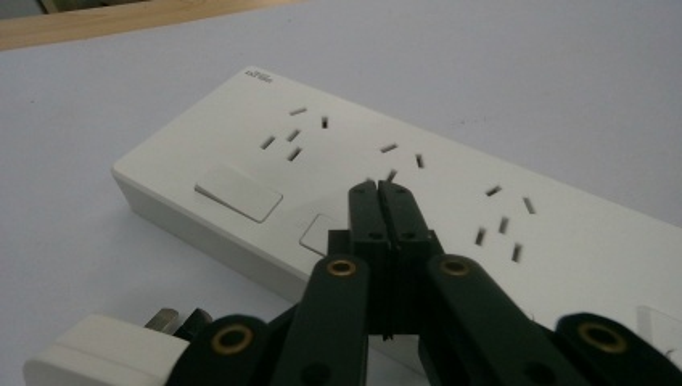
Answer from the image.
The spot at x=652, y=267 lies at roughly 117 mm from the camera.
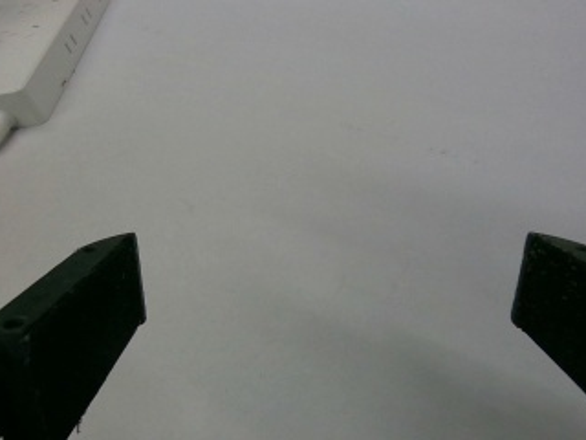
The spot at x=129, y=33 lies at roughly 303 mm from the camera.
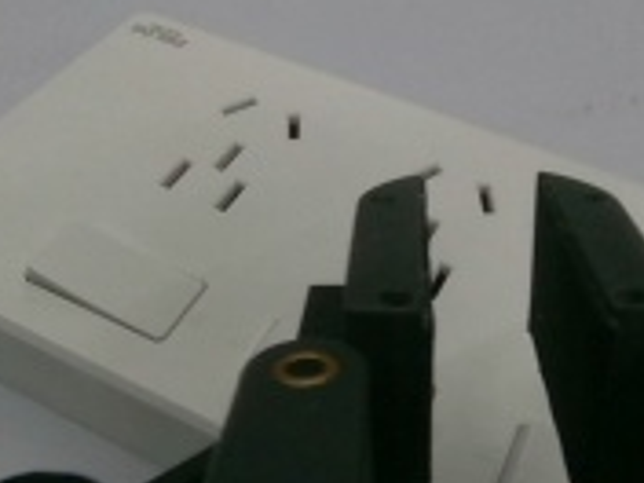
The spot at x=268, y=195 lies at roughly 157 mm from the camera.
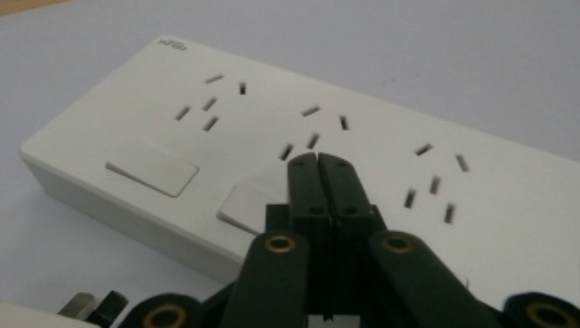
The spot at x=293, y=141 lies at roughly 133 mm from the camera.
